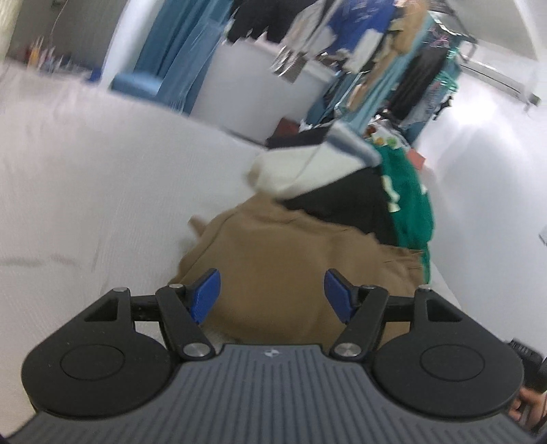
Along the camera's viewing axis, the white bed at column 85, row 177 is 0.351 m out.
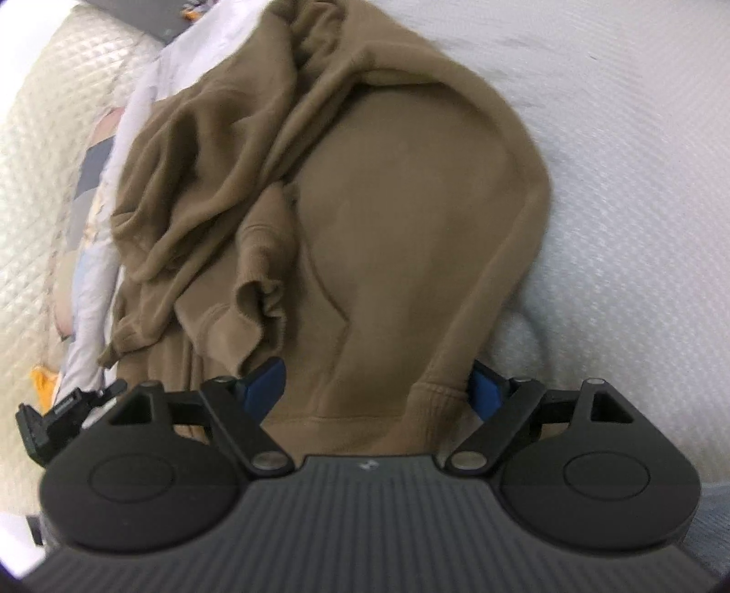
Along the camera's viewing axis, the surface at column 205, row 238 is 0.264 m out.
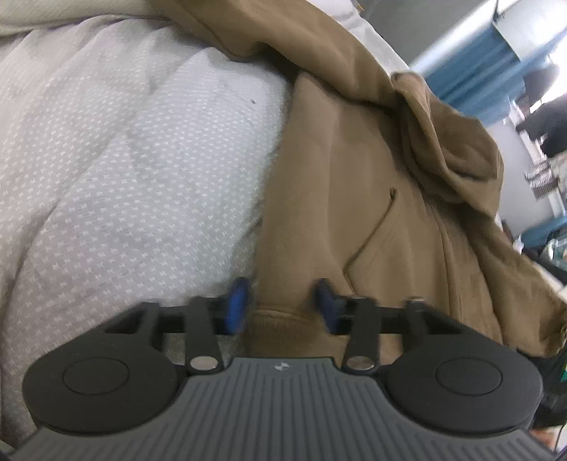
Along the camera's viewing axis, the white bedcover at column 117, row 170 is 0.140 m out.
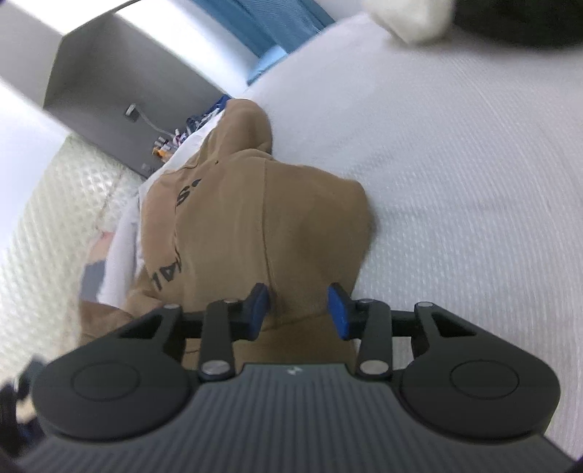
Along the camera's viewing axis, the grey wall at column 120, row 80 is 1.138 m out.
